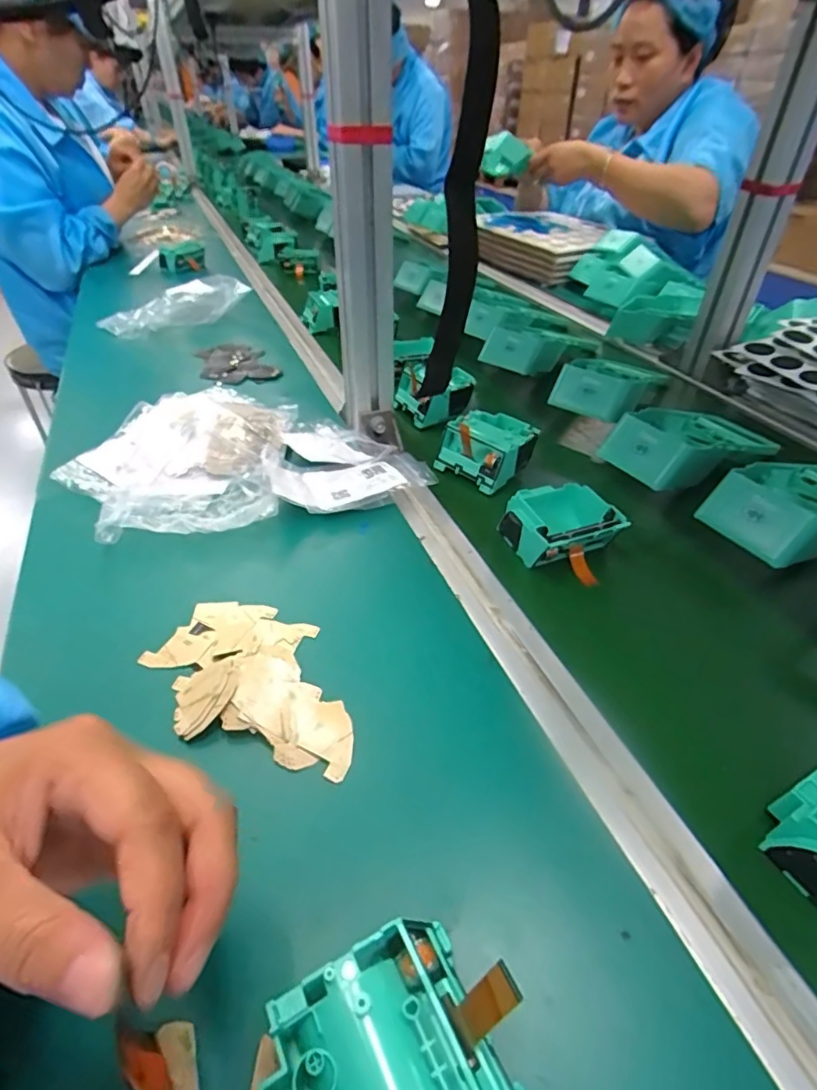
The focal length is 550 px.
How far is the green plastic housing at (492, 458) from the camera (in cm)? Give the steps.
Edge pixels: (446, 426), (525, 465)
True size ≈ 8.6 cm
Apparent size = sqrt((525 - 446)^2 + (465 - 426)^2) = 88 px
Depth = focal length * true size / apparent size = 550 * 8.6 / 88 = 53.8 cm
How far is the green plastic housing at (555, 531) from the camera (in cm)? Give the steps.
Edge pixels: (501, 537), (615, 507)
True size ≈ 9.5 cm
Apparent size = sqrt((615 - 501)^2 + (537 - 507)^2) = 118 px
Depth = focal length * true size / apparent size = 550 * 9.5 / 118 = 44.3 cm
